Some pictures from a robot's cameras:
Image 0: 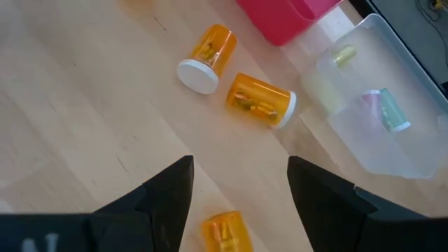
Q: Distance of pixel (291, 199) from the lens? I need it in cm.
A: 27.1 cm
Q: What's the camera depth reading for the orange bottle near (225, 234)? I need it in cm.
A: 21.2 cm
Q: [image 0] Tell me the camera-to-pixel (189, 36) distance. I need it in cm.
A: 27.7 cm
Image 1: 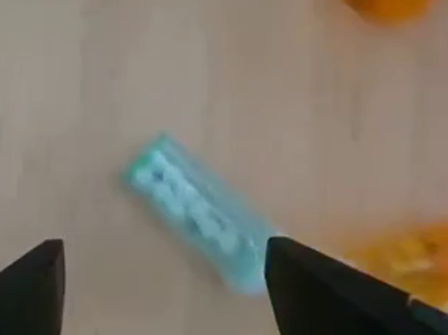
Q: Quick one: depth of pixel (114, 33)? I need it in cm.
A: 18.3 cm
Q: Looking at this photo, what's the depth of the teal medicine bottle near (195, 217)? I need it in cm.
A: 17.9 cm
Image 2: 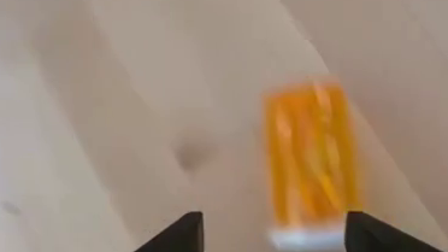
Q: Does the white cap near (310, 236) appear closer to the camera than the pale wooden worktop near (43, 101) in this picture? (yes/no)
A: yes
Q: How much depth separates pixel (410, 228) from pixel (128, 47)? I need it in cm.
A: 5.8 cm
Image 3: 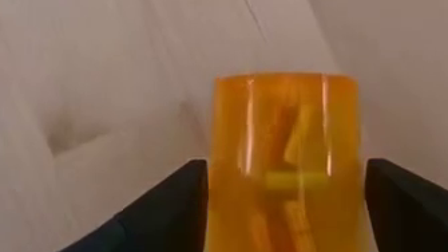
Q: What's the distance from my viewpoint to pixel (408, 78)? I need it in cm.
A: 14.1 cm
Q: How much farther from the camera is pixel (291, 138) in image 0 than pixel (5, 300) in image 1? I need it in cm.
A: 22.2 cm
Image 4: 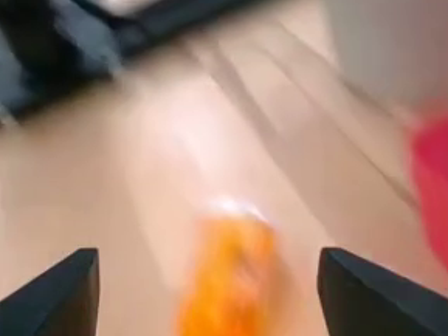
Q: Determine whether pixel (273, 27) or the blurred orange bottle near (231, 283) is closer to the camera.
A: the blurred orange bottle near (231, 283)
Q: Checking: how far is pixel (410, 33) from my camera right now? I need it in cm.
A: 30.3 cm
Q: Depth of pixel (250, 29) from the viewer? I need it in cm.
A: 44.9 cm
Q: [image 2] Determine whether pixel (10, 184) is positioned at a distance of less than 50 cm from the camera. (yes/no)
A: yes
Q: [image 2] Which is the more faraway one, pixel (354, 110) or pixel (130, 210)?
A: pixel (130, 210)
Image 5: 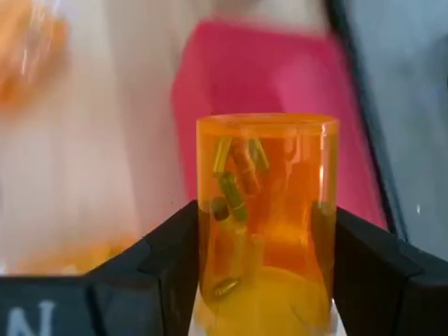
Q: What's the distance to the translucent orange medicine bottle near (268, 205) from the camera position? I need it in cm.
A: 8.6 cm
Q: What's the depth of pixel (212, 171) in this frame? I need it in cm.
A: 8.9 cm
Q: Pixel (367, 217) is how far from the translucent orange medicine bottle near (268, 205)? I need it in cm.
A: 17.5 cm
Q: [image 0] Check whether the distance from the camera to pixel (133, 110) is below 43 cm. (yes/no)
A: yes
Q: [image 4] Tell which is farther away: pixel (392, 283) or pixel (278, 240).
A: pixel (278, 240)
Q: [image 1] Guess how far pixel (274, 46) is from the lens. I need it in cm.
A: 20.9 cm
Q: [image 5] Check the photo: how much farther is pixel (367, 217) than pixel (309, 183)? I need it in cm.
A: 14.4 cm
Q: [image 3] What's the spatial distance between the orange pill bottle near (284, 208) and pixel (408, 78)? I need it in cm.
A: 7.4 cm
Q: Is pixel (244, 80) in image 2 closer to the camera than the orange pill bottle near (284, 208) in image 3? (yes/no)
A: no
